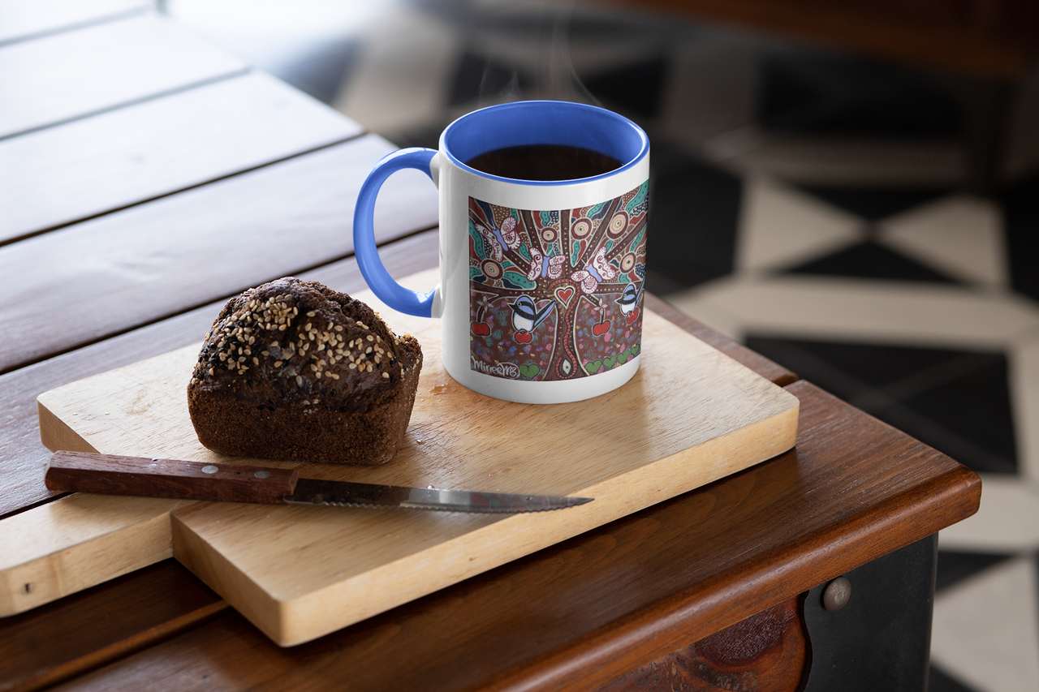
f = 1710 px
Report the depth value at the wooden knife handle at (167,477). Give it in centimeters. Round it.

~64 centimetres

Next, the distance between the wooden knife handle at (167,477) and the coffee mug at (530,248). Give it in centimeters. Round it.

~16 centimetres

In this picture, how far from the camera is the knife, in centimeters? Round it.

~63 centimetres

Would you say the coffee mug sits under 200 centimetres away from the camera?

yes

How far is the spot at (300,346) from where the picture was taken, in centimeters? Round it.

~64 centimetres

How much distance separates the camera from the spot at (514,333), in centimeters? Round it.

~68 centimetres

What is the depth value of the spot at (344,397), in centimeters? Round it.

~65 centimetres

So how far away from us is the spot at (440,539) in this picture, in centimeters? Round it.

~62 centimetres

